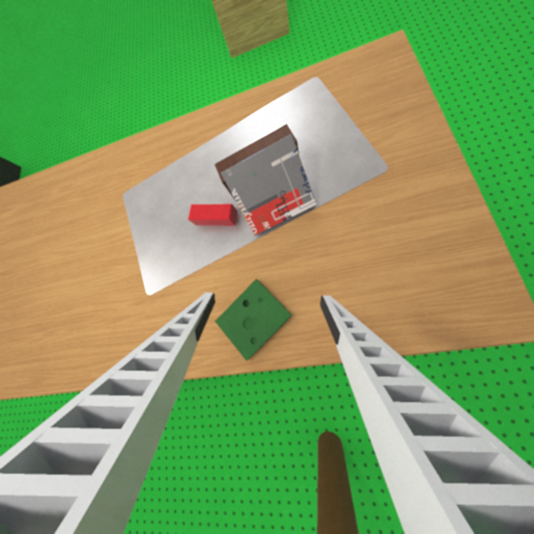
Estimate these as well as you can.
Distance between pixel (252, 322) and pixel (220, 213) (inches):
7.3
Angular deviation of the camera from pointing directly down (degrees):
19
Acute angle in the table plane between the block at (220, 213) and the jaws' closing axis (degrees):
6
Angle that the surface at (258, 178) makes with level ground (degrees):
45
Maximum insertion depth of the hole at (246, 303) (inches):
0.4
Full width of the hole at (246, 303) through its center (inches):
0.4
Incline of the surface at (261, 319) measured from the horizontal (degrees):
0
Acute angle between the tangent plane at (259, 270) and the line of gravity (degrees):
90
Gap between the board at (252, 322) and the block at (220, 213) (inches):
4.1
